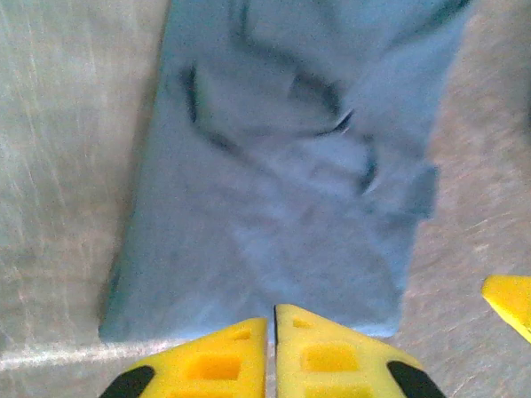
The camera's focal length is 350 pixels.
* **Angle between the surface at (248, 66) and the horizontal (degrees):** 1
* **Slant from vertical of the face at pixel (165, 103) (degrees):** 90
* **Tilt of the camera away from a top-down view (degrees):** 31
